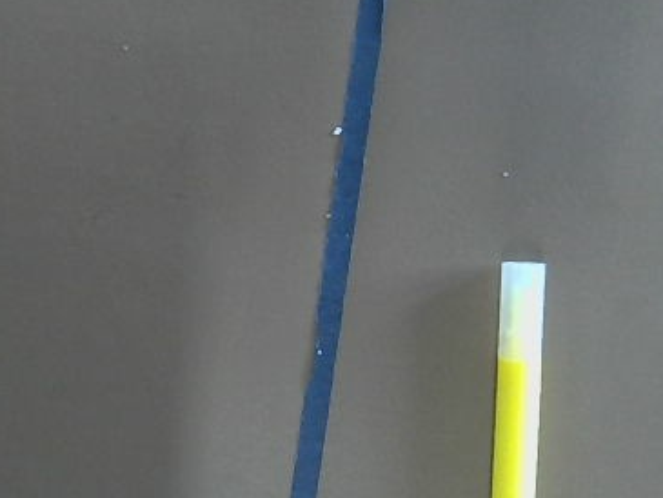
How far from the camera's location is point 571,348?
0.318m

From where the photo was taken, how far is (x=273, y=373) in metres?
0.316

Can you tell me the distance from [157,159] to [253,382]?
9.1 centimetres

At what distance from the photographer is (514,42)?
1.028 ft

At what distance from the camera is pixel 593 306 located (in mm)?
318

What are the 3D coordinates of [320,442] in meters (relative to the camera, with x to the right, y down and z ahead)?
(-0.004, 0.074, 0.317)

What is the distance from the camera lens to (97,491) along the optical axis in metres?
0.315

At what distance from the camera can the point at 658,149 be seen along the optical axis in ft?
1.038

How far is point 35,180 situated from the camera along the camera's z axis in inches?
12.22

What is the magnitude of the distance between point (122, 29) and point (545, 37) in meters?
0.153

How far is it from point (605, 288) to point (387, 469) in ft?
0.346

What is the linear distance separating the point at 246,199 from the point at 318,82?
50mm

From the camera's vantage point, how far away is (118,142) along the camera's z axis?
0.311 metres

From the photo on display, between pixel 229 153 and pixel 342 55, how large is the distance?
0.054 m

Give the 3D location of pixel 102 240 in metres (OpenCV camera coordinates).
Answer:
(-0.086, -0.003, 0.312)

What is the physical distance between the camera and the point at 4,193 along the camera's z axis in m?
0.310

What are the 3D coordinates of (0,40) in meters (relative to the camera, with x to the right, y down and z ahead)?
(-0.122, -0.077, 0.308)

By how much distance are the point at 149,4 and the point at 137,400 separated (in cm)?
14.7
